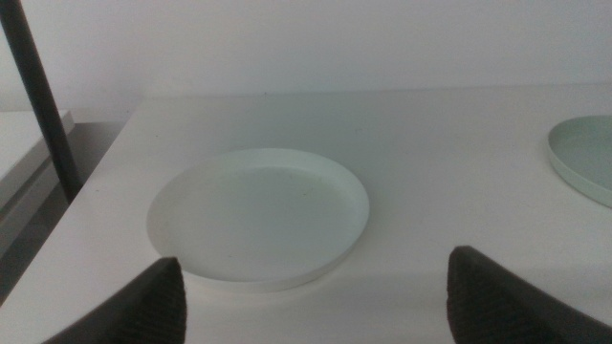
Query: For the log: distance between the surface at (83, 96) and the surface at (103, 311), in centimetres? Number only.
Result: 61.1
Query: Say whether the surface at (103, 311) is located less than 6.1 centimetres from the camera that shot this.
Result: No.
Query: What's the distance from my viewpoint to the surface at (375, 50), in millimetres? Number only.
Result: 583
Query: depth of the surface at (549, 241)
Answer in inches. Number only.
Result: 13.5
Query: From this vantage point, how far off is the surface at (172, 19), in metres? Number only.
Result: 0.558
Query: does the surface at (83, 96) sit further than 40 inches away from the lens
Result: No.
